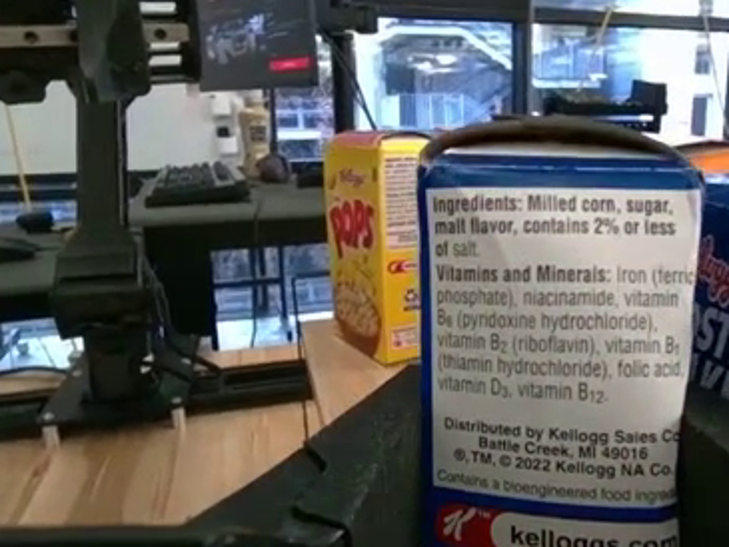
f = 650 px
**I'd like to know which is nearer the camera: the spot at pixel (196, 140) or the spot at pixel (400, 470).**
The spot at pixel (400, 470).

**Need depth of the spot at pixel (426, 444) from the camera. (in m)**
0.09 m.

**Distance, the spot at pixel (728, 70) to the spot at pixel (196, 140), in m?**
3.17 m.

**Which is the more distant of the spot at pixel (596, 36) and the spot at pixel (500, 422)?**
The spot at pixel (596, 36).

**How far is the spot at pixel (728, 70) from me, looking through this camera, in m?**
3.76 m.

